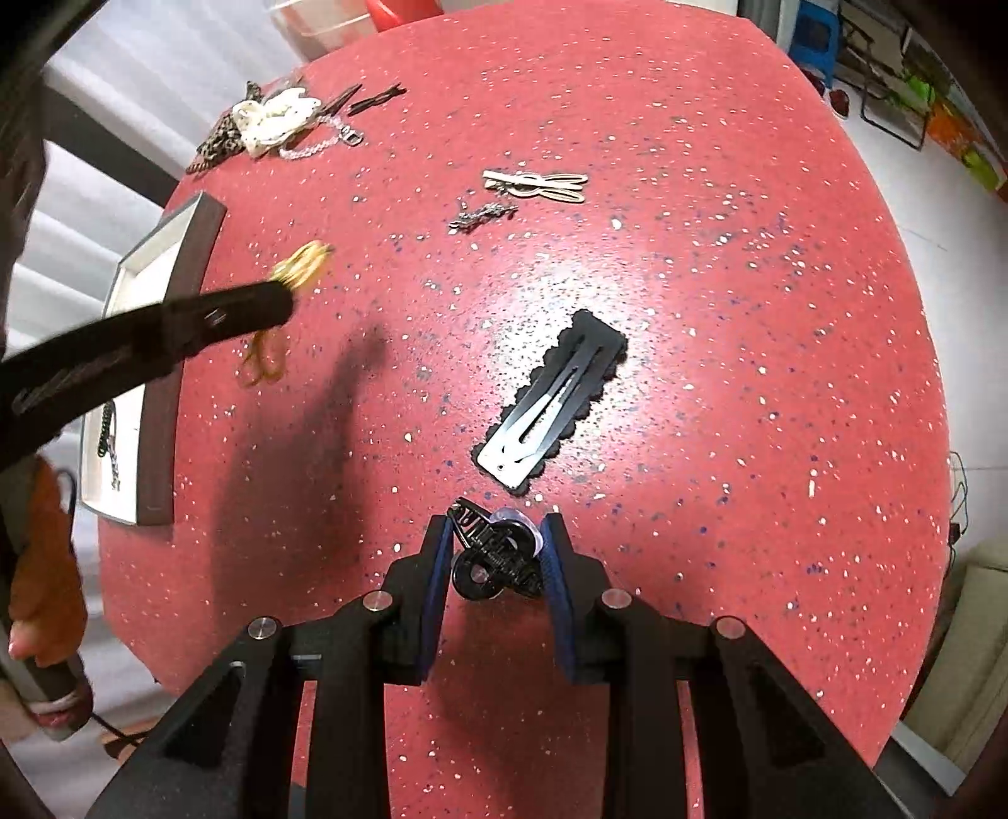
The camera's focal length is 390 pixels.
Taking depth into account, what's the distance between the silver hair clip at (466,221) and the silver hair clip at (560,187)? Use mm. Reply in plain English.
Just about 54 mm.
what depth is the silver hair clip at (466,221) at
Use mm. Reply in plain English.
Around 181 mm.
